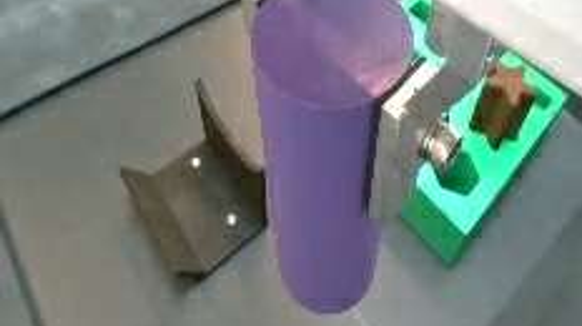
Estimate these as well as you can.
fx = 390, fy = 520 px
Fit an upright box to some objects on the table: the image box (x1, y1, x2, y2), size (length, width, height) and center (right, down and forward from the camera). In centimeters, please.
black curved bracket: [120, 80, 268, 278], [12.0, 10.5, 5.5], [-10.1, 3.8, 41.6] cm

